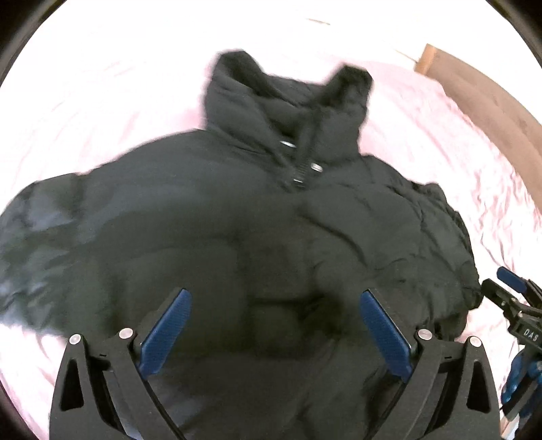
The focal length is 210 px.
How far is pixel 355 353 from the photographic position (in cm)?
14.0

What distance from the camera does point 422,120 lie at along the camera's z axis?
541 millimetres

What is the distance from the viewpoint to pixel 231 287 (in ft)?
0.532

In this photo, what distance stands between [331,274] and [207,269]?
0.104 metres

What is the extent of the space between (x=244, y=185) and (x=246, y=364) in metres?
0.181

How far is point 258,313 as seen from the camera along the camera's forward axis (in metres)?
0.153

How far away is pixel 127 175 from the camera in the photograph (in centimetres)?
19.9

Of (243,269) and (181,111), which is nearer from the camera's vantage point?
(243,269)

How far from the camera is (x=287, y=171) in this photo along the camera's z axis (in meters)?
0.251

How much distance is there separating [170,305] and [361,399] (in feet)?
0.516

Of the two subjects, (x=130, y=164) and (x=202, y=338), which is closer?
(x=202, y=338)

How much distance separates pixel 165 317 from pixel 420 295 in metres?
0.204

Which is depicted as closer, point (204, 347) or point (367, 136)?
point (204, 347)

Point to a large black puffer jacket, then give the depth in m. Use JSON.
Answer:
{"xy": [237, 220], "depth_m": 0.210}

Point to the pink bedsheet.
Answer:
[85, 112]

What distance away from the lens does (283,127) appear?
0.958 ft

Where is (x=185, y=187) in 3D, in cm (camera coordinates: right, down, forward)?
(-9.8, -4.7, 21.1)

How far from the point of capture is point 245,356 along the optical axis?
13.3cm

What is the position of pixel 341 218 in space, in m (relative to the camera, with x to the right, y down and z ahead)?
(0.063, -0.011, 0.189)
